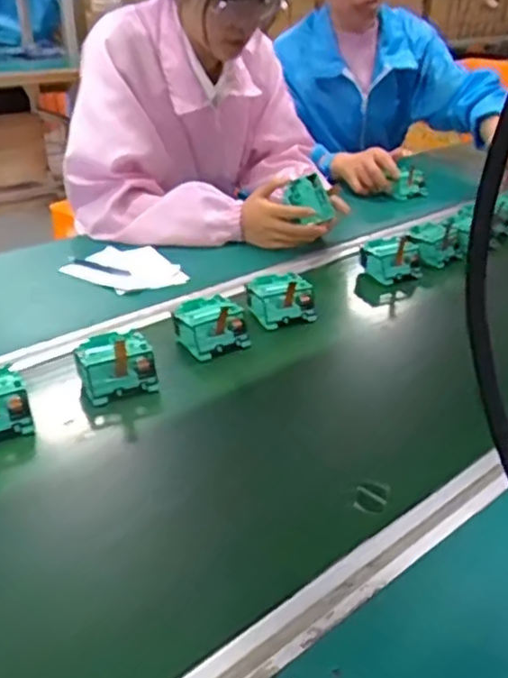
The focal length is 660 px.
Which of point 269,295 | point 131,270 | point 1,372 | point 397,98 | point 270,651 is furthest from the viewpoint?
point 397,98

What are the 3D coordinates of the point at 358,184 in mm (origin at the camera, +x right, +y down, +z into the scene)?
(196, -288, 1254)

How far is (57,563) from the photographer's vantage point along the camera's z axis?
0.629 m

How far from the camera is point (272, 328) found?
0.812 meters

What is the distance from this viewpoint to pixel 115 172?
1.020 meters

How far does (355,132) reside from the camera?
4.815ft

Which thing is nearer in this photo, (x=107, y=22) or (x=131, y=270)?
(x=131, y=270)

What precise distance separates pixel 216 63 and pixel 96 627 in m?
0.849

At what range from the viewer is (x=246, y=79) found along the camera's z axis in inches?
45.05

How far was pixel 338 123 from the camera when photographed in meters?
1.460

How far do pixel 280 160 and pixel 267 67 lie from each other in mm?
156

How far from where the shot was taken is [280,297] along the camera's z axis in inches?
32.28

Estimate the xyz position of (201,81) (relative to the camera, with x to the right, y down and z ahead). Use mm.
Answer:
(-85, -414, 1081)

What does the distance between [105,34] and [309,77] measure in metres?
0.543

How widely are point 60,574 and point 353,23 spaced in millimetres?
1173

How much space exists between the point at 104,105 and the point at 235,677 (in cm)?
87.2

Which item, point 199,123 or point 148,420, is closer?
point 148,420

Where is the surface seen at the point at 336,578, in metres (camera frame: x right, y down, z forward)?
(0.060, 0.176, 0.481)

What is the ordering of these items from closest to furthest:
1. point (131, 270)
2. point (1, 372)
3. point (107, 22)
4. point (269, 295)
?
1. point (1, 372)
2. point (269, 295)
3. point (131, 270)
4. point (107, 22)

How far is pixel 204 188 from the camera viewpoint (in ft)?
3.335

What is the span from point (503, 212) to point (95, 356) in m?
0.719

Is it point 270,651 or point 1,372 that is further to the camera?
point 1,372

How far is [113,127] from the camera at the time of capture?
3.383ft
